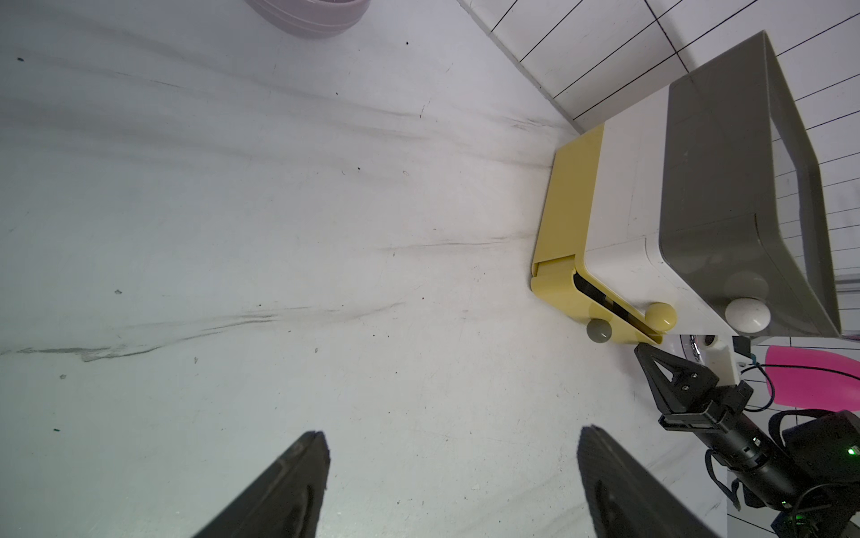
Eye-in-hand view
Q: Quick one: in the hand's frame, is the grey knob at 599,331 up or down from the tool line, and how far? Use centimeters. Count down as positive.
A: 15.1
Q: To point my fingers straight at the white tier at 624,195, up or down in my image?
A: up
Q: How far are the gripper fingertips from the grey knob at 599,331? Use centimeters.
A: 35.1
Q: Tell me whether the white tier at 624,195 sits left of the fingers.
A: no
